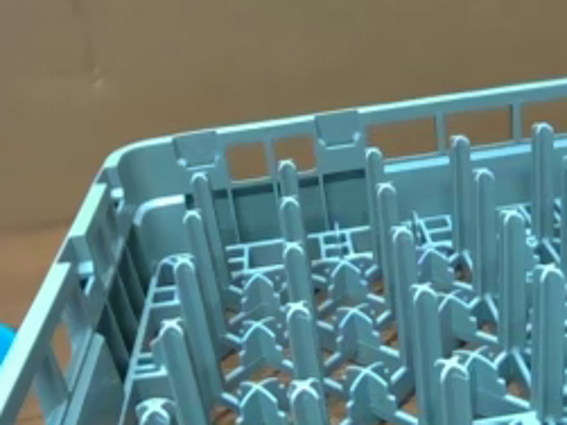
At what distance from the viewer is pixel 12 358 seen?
0.283m

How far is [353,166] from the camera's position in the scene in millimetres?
507

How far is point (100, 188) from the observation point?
0.437 m

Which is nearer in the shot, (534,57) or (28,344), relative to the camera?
(28,344)

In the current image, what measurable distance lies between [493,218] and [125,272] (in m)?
0.228

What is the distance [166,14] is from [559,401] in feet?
1.326

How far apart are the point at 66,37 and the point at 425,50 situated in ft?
0.928

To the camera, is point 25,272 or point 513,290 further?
point 25,272

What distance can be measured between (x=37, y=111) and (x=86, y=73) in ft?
0.181

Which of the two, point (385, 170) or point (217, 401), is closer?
point (217, 401)

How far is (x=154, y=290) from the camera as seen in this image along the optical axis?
0.478 meters

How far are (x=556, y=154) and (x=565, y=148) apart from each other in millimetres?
26

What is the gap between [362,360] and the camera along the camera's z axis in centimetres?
40.0

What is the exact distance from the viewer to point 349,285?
45.5 cm

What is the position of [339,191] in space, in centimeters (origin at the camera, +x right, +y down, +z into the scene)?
(4.0, -1.5, 51.2)

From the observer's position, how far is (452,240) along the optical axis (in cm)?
49.2

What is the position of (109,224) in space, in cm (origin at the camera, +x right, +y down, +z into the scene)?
(-10.3, 0.7, 44.3)

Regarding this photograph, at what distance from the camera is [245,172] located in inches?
20.33

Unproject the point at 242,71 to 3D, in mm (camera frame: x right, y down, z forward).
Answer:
(-32, -113, 591)

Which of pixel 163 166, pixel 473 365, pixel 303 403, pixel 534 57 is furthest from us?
pixel 534 57

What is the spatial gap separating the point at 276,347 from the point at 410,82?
11.18 inches

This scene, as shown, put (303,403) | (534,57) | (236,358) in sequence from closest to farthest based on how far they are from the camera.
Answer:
1. (303,403)
2. (236,358)
3. (534,57)

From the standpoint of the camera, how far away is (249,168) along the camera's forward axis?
516 millimetres
